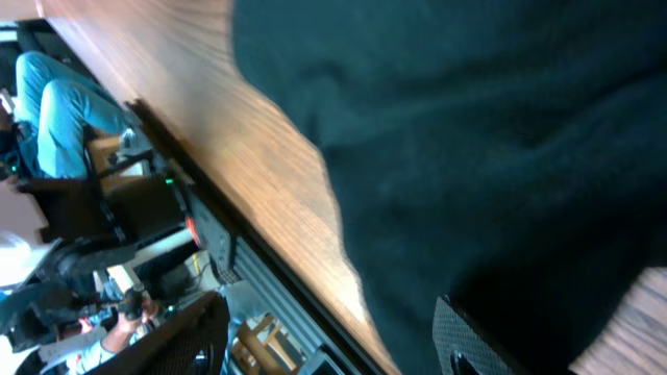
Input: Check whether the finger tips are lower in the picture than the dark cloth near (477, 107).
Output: yes
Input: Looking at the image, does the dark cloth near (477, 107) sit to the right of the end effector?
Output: yes
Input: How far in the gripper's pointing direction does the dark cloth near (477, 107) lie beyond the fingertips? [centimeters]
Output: 7.0 cm
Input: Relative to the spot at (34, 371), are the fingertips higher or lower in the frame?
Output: higher
